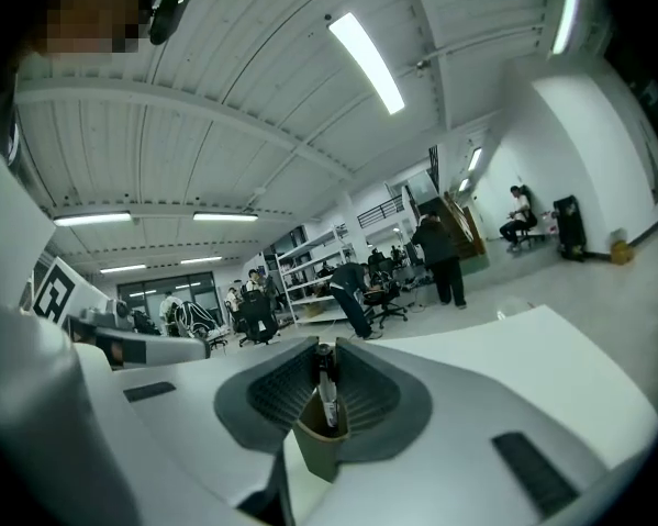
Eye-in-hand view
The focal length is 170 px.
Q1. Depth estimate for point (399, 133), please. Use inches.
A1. 87.6 in.

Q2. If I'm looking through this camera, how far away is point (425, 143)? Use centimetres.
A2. 228.2 cm.

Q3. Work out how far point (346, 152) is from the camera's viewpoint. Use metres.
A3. 2.480 m.

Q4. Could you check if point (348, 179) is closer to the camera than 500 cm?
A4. Yes.

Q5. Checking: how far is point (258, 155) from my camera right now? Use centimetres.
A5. 198.7 cm.

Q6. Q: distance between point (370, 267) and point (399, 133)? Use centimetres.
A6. 236.9 cm.

